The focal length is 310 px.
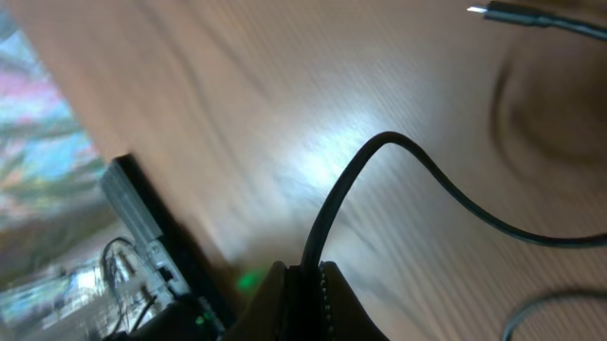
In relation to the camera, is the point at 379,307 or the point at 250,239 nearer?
the point at 379,307

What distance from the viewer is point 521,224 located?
0.591 ft

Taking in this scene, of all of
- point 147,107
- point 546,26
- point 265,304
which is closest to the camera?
point 265,304

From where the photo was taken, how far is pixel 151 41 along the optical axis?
0.290 m

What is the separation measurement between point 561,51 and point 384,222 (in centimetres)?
13.9

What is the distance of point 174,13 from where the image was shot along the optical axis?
0.873 feet

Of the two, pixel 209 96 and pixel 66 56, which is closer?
pixel 209 96

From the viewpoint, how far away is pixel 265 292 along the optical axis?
0.237ft

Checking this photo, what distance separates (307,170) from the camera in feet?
0.800

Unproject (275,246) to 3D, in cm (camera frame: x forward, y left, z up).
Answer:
(28.6, 2.8, -7.0)

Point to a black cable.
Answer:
[353, 172]

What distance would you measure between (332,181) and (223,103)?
118 millimetres

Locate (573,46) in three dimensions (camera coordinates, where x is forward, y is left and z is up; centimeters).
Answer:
(14.8, -12.9, 6.0)

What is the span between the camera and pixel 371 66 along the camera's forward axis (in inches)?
7.76

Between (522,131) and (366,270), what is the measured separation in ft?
0.474

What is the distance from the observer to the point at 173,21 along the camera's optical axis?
26.9 cm

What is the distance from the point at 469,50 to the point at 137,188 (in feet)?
1.146

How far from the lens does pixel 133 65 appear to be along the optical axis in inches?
12.33
